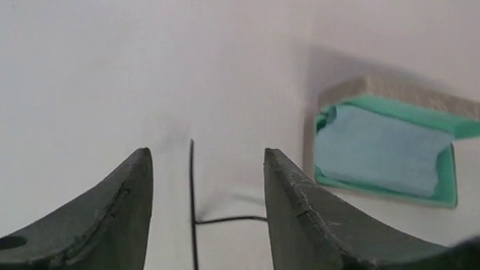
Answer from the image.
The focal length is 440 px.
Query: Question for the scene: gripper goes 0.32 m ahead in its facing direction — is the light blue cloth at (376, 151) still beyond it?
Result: no
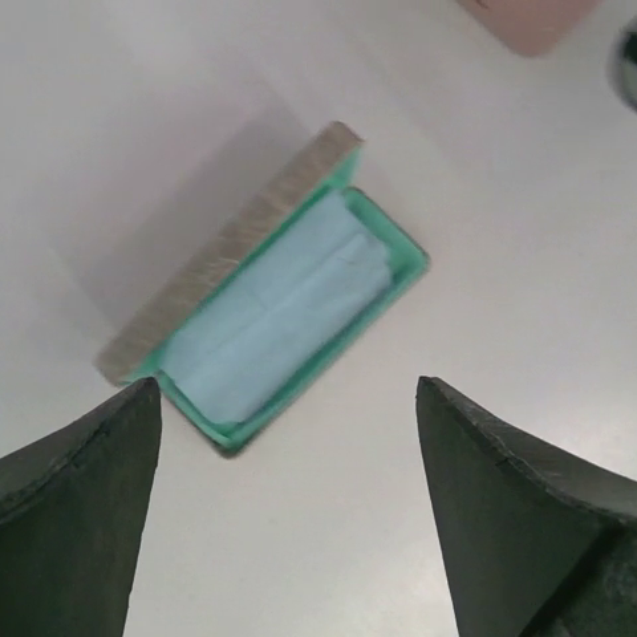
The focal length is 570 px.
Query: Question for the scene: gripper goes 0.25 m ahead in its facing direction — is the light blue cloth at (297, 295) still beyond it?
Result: no
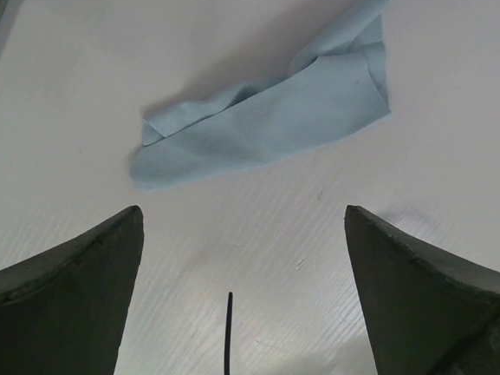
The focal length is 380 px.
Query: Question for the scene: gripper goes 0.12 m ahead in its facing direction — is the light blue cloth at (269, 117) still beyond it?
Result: no
